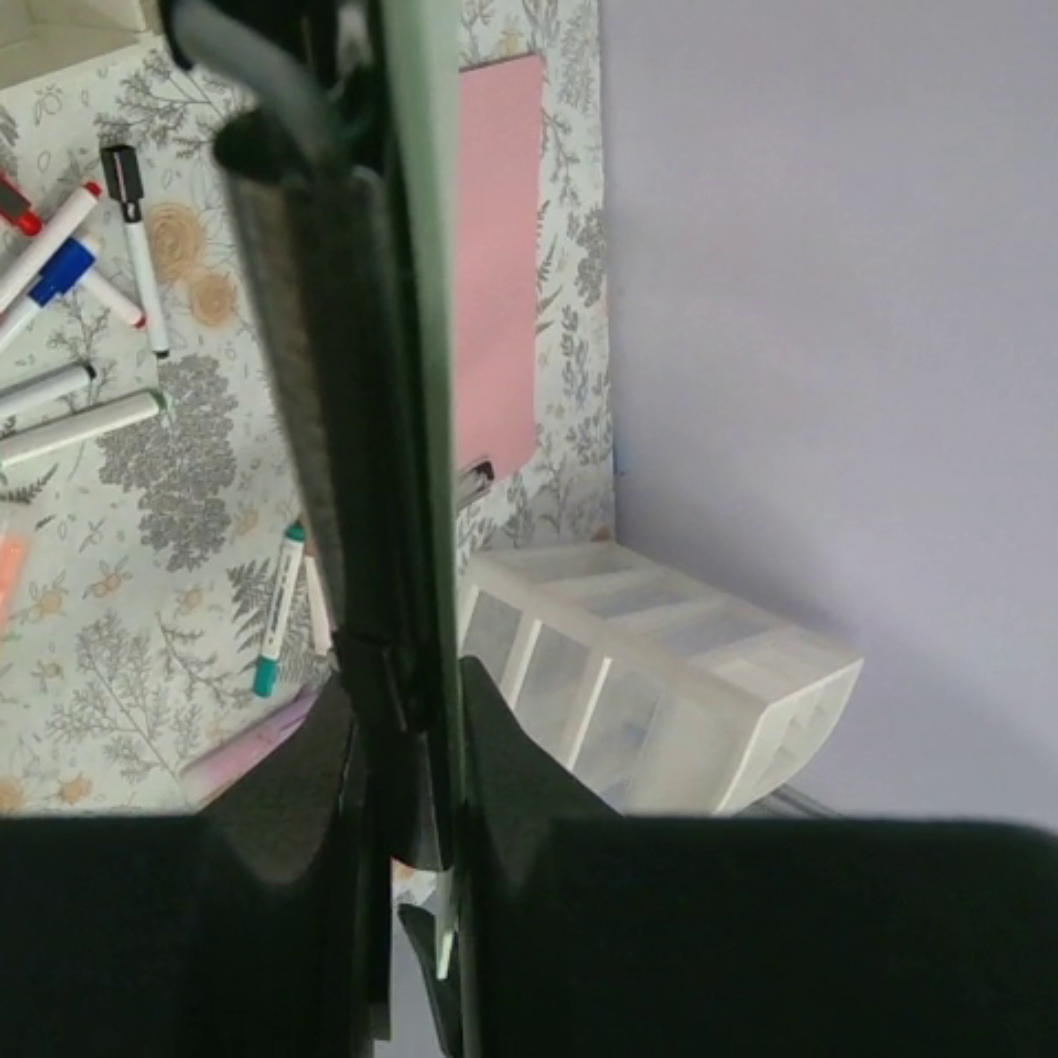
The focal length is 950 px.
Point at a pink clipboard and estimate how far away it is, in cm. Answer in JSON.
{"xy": [499, 89], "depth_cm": 60.6}
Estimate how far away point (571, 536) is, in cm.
90.3
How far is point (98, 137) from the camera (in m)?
0.430
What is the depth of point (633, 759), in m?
0.705
